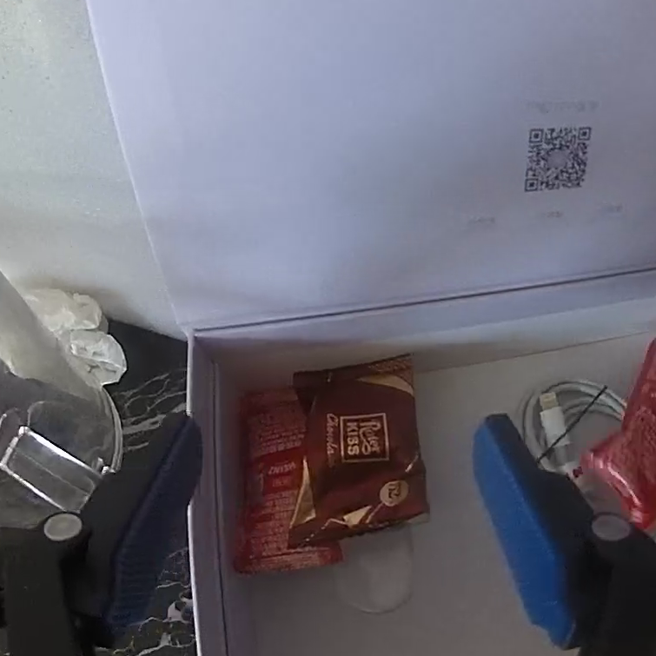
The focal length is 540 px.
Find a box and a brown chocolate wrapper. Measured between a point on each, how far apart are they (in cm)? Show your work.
Box: at (455, 103), depth ≈ 12.3 cm
Brown chocolate wrapper: at (364, 468), depth ≈ 15.5 cm
Offset in the image plane ≈ 10.2 cm
Depth offset = 15.5 - 12.3 = 3.2 cm
Total distance = √(offset in the image plane² + depth offset²) = √(10.2² + 3.2²) = 10.7 cm
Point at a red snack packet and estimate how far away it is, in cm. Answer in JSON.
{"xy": [639, 456], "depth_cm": 16.0}
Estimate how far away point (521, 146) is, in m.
0.131
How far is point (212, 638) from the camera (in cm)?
12.1
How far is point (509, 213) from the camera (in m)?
0.143
